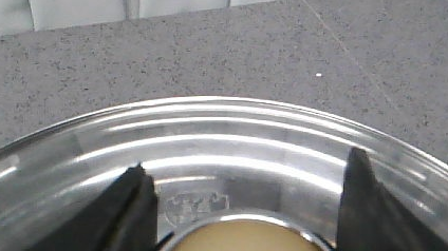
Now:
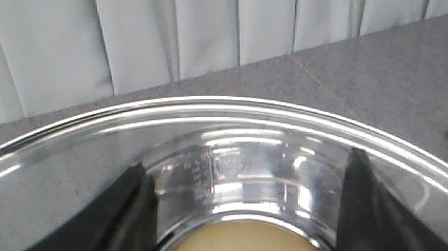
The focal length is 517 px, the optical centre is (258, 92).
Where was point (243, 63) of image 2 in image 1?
[235, 4]
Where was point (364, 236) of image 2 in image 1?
on the gripper
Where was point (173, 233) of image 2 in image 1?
moved
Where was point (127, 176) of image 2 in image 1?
on the gripper
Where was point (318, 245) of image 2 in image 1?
moved
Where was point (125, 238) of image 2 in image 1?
on the gripper
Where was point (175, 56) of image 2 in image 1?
out of view
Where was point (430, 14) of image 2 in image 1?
out of view
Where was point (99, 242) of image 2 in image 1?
on the gripper
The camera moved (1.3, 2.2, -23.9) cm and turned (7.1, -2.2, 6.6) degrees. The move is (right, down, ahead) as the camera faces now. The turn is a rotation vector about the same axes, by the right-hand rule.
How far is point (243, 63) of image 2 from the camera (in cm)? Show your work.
Same point in image 1: (235, 4)
Lens distortion: small
Corrected for the turn = (235, 4) rotated by (-7.1, 2.2, -6.6) degrees = (249, 71)
Disparity in y = 71 − 63 = 8 px, too small to triangulate
Depth ≈ 79.5 cm
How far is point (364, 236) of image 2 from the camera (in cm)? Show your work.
Same point in image 1: it moves with the camera, so can't triangulate
Depth ≈ 10.7 cm
